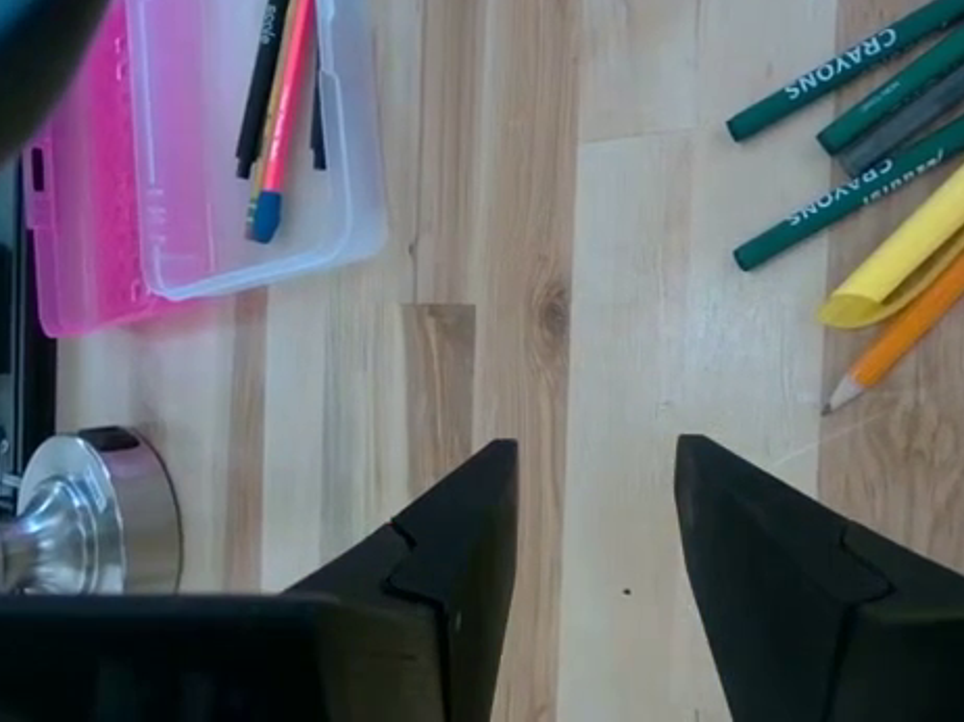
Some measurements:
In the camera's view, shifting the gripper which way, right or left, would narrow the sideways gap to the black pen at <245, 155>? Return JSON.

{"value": "left"}

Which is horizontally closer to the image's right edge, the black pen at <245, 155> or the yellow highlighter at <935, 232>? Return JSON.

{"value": "the yellow highlighter"}

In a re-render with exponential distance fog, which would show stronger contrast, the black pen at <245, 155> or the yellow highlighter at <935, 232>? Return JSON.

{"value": "the yellow highlighter"}

